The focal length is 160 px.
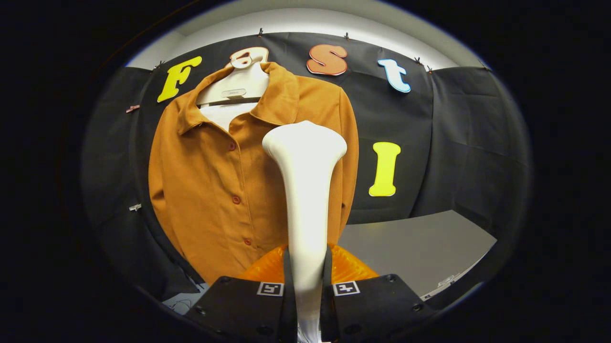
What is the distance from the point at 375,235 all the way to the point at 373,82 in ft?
2.513

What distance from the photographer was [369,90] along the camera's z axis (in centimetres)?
60.0

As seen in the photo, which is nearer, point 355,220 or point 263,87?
point 263,87

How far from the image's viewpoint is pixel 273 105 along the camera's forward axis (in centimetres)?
19.5

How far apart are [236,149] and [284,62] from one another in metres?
0.639

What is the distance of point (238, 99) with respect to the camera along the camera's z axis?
21.7 centimetres

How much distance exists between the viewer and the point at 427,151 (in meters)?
0.713

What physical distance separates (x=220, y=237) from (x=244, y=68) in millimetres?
375

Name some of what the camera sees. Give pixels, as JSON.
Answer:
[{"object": "white hanger", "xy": [237, 85]}]

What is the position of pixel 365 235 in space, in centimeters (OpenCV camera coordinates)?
(14.1, 16.4, 34.9)

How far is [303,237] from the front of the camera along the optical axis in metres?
0.110

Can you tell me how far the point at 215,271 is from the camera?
24.0 centimetres

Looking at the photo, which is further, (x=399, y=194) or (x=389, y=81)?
(x=399, y=194)

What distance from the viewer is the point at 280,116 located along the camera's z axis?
203 millimetres

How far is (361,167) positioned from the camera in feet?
2.303

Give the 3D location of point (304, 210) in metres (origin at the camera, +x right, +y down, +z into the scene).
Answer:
(-0.004, 0.028, 0.115)

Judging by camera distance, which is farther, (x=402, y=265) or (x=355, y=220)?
(x=355, y=220)

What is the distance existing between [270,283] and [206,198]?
23.1cm
